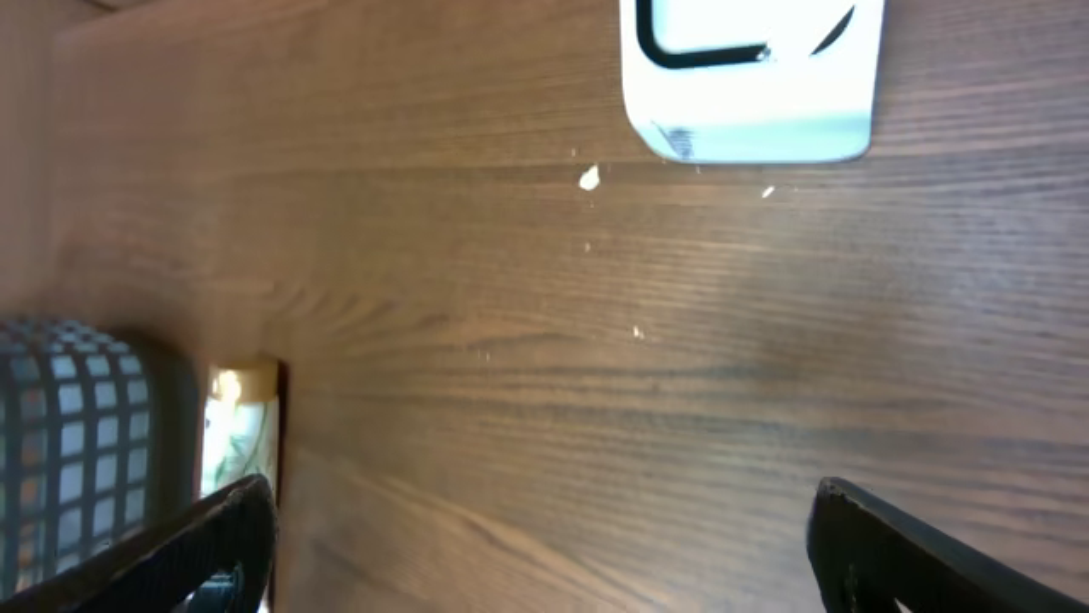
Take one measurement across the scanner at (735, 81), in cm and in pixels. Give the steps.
True span ≈ 8.7 cm
Edge pixels: (623, 81), (875, 81)
Apparent span = 875 - 623 = 252 px
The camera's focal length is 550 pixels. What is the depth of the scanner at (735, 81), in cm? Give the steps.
Distance from the camera = focal length * true span / apparent span = 550 * 8.7 / 252 = 19.0 cm
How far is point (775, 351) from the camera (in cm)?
24.8
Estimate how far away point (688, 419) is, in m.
0.269
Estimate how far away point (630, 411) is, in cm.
28.5
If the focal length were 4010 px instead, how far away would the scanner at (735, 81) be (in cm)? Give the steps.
Distance from the camera = focal length * true span / apparent span = 4010 * 8.7 / 252 = 138.4 cm
